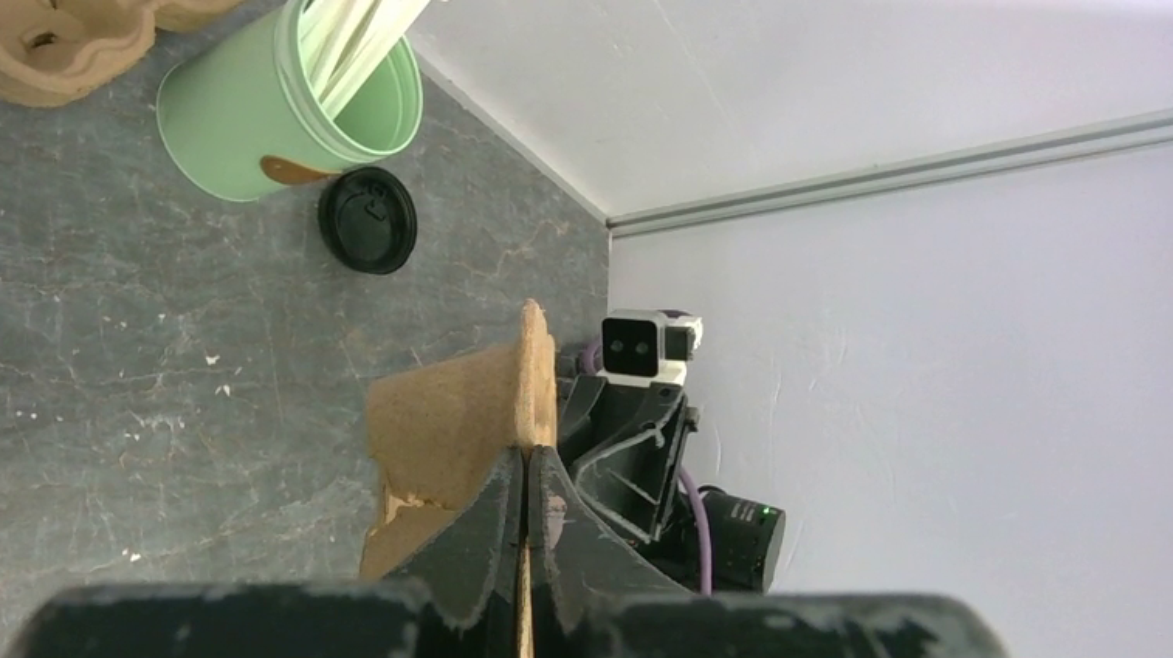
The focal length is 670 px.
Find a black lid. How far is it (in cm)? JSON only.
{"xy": [366, 205], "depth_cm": 59.6}
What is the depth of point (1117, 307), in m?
0.720
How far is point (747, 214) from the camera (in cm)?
96.7
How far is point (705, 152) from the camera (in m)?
0.869
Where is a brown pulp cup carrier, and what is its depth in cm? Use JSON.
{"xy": [37, 50], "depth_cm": 37.1}
